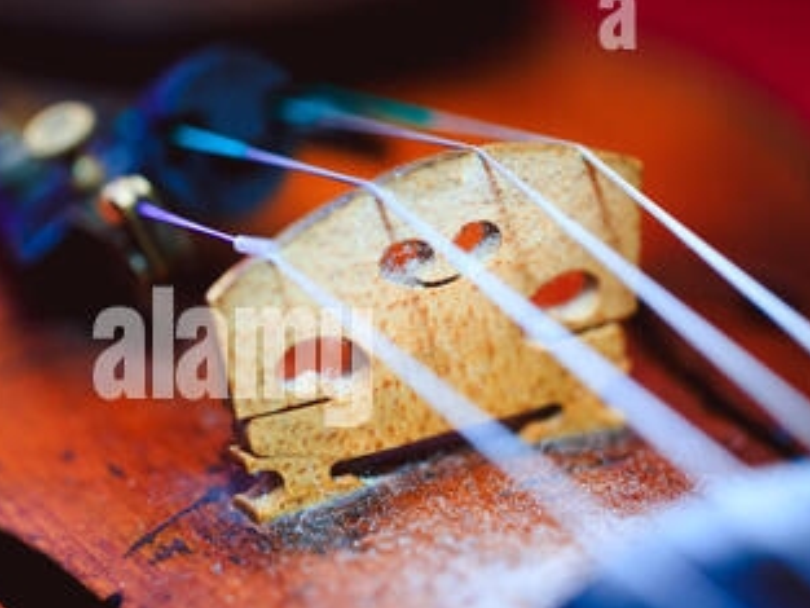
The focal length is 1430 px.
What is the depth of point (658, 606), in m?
0.103
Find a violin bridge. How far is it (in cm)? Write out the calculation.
Position in the image: (420, 314)
Edges: (234, 412), (632, 205)
Apparent size = sqrt((632 - 234)^2 + (412 - 205)^2) = 449 px
Actual size ≈ 3.9 cm
Distance from the camera = focal length * actual size / apparent size = 1430 * 3.9 / 449 = 12.4 cm
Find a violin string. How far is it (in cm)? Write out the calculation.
Position in the image: (526, 319)
Edges: (179, 128), (738, 469)
Apparent size = sqrt((738 - 179)^2 + (469 - 128)^2) = 655 px
Actual size ≈ 5.9 cm
Distance from the camera = focal length * actual size / apparent size = 1430 * 5.9 / 655 = 12.9 cm
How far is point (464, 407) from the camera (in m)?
0.127
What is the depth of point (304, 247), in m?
0.119
